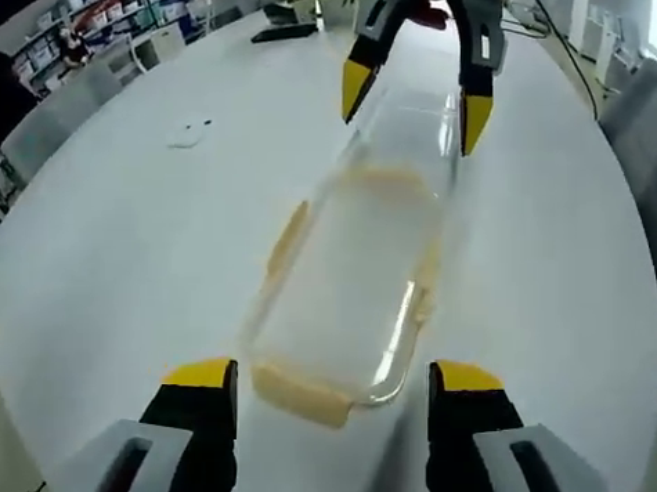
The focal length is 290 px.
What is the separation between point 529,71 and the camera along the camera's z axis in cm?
38.3

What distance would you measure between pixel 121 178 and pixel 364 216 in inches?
13.60

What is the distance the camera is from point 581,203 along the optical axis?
0.208 metres

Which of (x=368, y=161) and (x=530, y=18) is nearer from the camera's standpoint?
(x=368, y=161)

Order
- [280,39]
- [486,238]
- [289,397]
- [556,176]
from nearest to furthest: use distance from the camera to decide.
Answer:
[289,397] → [486,238] → [556,176] → [280,39]

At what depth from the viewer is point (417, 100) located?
1.089ft

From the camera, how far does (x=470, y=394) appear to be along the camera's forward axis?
0.079m

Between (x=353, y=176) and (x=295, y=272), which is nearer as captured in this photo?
(x=295, y=272)

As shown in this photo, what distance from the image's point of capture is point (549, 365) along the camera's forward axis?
0.471 feet

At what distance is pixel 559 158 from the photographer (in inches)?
9.68

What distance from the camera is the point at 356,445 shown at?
14.2cm

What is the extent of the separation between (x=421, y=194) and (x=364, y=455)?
20.4 centimetres

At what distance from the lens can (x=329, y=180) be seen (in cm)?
26.3

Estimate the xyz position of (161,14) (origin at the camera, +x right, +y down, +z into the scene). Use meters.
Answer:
(-2.327, -3.095, 2.538)

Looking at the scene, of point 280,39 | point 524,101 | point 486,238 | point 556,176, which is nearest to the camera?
point 486,238

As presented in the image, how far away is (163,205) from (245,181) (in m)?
0.098

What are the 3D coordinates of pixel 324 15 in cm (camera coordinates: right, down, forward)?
(-1.5, -62.0, 61.3)

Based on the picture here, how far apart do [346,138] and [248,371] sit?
0.241m

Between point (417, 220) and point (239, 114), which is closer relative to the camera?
point (417, 220)

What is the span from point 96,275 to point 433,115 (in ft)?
1.391

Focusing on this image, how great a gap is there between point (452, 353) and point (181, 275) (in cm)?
21.5

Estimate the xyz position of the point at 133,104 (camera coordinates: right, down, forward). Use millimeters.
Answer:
(-466, -326, 520)

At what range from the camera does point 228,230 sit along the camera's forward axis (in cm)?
24.6
